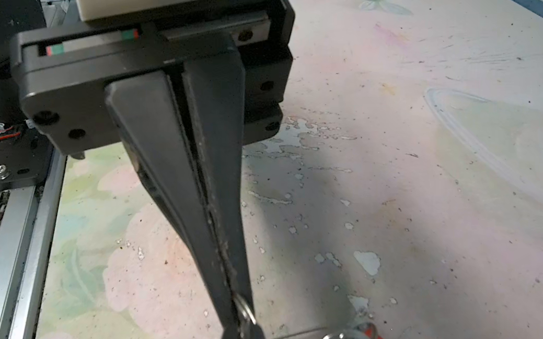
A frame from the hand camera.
**Question:** quick q: the spot at [294, 338] under 60 centimetres from the cam? True or false?
**Answer:** true

**Question:** What's the straight distance from the spot at [110, 267] over to the spot at [294, 338]?
**Answer:** 14.8 centimetres

**Question:** Tell me how far into the scene the spot at [199, 123] sits, measured from the camera.
**Answer:** 11.2 centimetres

**Question:** Looking at this photo, is the spot at [472, 88] or the spot at [395, 130] farther from where the picture was taken?
**Answer:** the spot at [472, 88]

**Question:** Compare the depth of the spot at [34, 32] and the spot at [474, 53]; which is closer to the camera?
**Answer:** the spot at [34, 32]

**Question:** Distance, the spot at [34, 32] to the spot at [472, 88]?
**Answer:** 48.0 centimetres

**Question:** What's the depth of the spot at [110, 267] in this frame?
**Answer:** 27.4 centimetres

**Question:** Distance, the spot at [395, 130] to the spot at [199, 123]?
**Answer:** 32.6 centimetres

